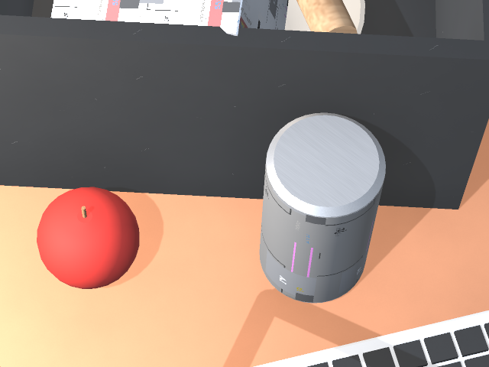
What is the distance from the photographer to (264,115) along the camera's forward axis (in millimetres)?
809

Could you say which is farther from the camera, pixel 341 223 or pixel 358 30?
pixel 358 30

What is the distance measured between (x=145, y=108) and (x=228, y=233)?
0.382 feet

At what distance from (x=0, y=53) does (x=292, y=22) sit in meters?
0.26

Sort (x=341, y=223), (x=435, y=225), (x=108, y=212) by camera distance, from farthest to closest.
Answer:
(x=435, y=225)
(x=108, y=212)
(x=341, y=223)

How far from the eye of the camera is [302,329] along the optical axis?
0.86 metres

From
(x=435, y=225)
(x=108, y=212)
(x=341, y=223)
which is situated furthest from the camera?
(x=435, y=225)

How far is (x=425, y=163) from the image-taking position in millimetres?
848

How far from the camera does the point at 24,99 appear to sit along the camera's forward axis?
807mm

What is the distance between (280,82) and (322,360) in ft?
0.56

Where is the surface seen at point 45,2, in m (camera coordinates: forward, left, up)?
(0.965, 0.136, 0.124)

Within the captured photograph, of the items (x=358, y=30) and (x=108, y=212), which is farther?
(x=358, y=30)

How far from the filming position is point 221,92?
2.593ft

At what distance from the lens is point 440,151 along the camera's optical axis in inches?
32.90

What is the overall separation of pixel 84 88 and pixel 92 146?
65mm

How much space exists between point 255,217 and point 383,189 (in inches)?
3.24

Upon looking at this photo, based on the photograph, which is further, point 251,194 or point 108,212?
point 251,194

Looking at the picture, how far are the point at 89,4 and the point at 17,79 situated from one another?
5.9 cm

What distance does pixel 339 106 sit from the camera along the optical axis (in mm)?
797

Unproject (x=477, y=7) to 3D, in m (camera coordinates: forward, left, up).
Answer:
(0.783, -0.130, 0.098)

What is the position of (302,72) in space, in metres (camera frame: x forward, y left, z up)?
(0.768, -0.032, 0.061)

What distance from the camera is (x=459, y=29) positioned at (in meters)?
0.85

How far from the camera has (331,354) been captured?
834mm
